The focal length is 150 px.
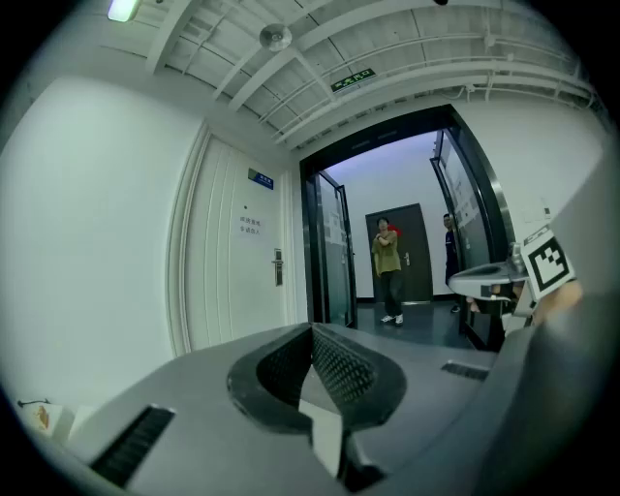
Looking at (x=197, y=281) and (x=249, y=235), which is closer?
(x=197, y=281)

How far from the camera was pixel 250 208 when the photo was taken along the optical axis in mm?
1159

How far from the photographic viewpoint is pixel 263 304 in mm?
1119

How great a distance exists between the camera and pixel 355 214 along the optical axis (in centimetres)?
383.1

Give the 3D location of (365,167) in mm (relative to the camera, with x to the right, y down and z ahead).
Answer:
(1638, -2357, 3756)

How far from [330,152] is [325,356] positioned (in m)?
2.02

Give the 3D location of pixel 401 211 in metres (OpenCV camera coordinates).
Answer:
(2.317, -0.924, 3.254)

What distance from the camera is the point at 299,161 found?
6.006 feet

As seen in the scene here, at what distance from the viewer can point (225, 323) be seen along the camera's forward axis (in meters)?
0.85

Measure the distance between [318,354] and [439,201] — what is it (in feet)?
13.96

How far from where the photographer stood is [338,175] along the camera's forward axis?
4170mm

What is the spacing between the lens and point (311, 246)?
160.7cm

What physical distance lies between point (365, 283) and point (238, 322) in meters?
3.27

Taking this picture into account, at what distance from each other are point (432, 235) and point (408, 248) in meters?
0.65

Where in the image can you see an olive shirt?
(387, 266)

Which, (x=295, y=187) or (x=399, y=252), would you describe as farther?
(x=399, y=252)

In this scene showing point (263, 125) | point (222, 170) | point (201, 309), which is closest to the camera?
point (201, 309)

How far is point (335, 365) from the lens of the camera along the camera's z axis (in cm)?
7.3
